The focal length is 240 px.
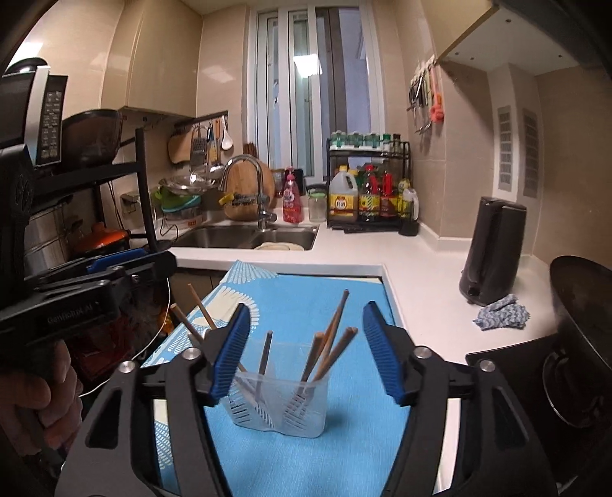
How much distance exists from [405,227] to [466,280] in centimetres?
49.3

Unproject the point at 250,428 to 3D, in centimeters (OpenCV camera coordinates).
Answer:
(-8.3, 26.7, 26.9)

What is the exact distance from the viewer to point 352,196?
3.295ft

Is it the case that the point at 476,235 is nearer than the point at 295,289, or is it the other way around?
the point at 476,235

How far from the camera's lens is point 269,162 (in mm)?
1294

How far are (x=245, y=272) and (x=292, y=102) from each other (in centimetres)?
101.9

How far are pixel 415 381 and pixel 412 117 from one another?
1.149 meters

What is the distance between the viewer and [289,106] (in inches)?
45.43

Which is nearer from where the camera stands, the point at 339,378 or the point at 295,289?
the point at 339,378

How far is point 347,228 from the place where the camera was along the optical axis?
1011mm

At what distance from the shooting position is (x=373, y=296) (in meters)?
0.601

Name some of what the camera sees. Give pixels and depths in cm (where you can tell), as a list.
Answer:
- sink (245,237)
- tap (261,199): 110.7 cm
- clear plastic holder (279,405)
- blue mat (344,451)

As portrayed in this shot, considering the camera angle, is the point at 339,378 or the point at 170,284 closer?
the point at 339,378

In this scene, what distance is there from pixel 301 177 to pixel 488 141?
3.009 ft

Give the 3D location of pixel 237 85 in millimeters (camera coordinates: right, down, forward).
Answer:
(-383, -929, 1048)

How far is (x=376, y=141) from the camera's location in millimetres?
958

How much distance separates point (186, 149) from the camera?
1182mm

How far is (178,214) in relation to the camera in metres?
1.124
